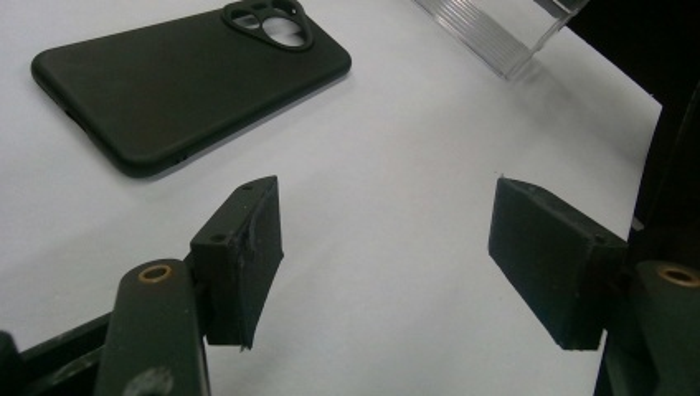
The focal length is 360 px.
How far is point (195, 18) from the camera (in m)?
0.208
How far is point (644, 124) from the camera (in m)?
0.414
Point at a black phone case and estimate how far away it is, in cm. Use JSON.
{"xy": [164, 86], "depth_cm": 17.7}
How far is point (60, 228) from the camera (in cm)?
13.7
